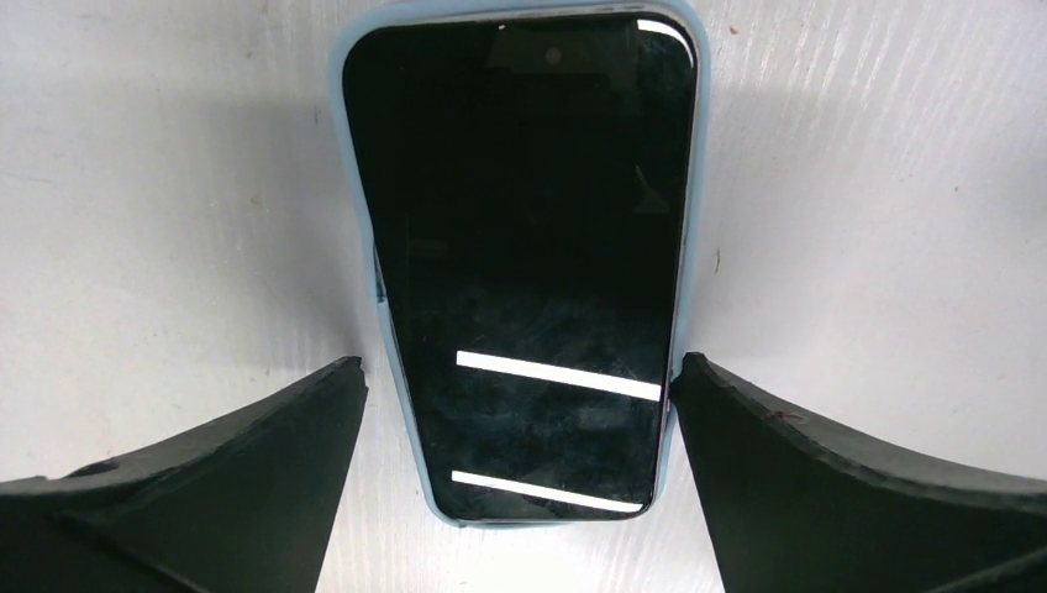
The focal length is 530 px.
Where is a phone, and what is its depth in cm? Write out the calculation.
Position in the image: (531, 260)
Opposite edges: (368, 263), (694, 263)
Size in the image = 694 − 368 = 326 px
True size ≈ 8.4 cm
Distance = focal length × true size / size in the image = 530 × 8.4 / 326 = 13.7 cm
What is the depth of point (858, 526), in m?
0.068
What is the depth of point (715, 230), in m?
0.138
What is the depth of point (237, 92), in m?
0.118
